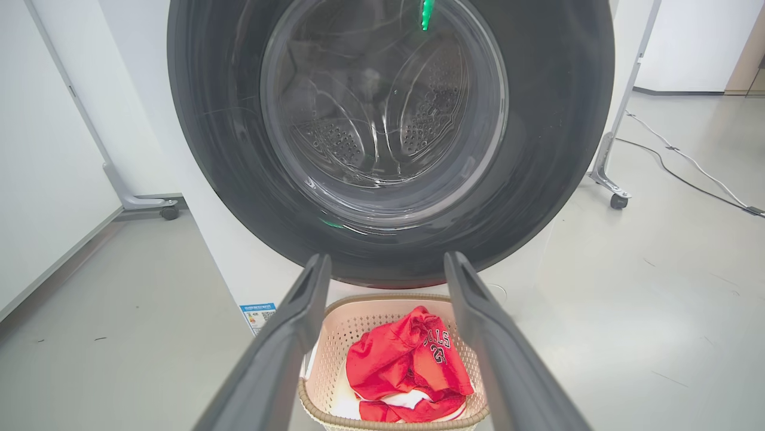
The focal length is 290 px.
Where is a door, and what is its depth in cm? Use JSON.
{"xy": [210, 150], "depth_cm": 34.4}
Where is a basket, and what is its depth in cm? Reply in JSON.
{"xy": [358, 305], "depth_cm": 52.3}
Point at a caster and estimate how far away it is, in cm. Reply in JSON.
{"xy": [168, 213], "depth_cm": 102.0}
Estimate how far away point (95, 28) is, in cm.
70.4
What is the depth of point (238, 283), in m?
0.496
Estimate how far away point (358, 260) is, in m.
0.438
